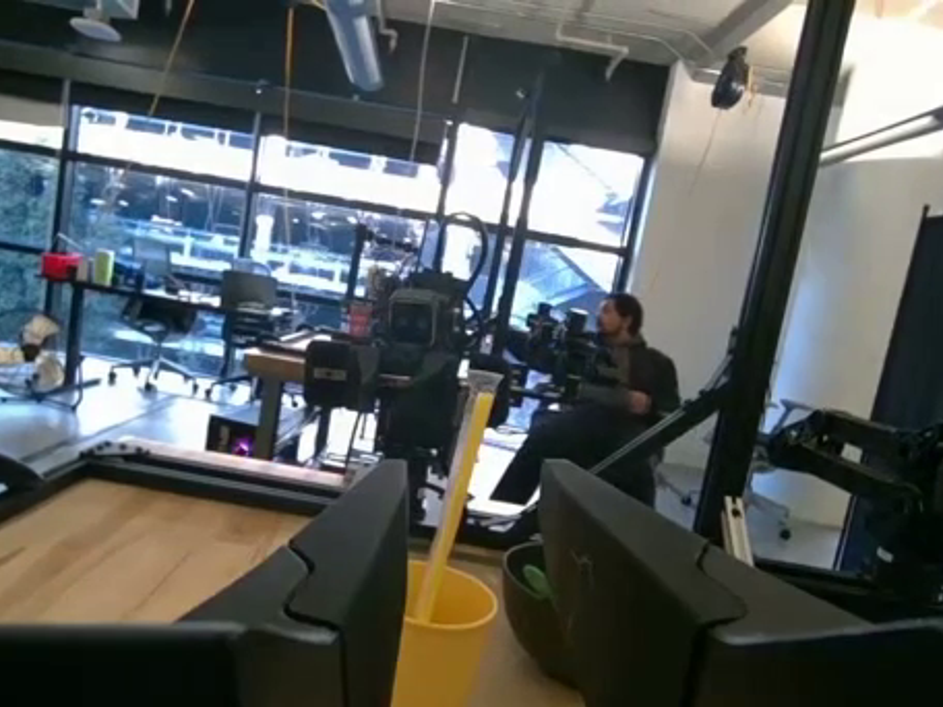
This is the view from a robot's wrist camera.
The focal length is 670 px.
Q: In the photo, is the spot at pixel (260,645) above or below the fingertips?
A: Below.
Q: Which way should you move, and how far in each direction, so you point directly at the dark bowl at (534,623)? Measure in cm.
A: 7.5 centimeters right / 28.3 centimeters down.
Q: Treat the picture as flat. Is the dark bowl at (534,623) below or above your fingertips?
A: Below.
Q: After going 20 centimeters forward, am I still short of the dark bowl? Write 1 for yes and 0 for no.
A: 1
